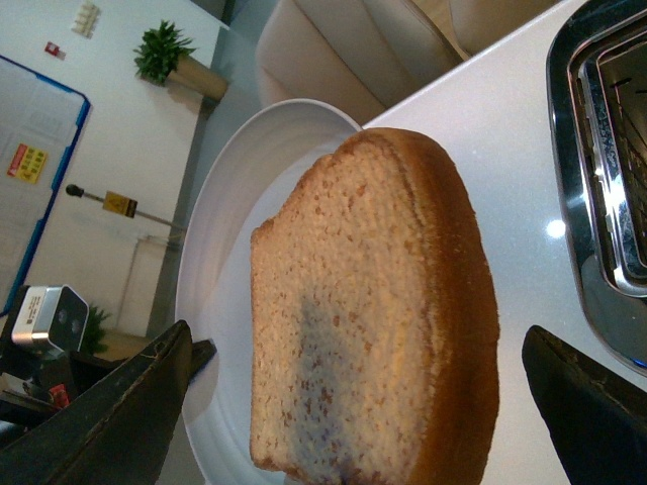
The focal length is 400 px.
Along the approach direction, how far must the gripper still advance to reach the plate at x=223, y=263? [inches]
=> Roughly 6.5 inches.
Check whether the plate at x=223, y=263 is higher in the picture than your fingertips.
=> Yes.
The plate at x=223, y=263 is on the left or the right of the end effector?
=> Left.
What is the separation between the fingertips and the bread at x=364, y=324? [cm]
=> Roughly 0.5 centimetres.
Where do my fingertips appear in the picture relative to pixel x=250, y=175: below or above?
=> Below.
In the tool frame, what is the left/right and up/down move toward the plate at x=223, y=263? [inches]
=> Left 3.1 inches, down 3.2 inches.
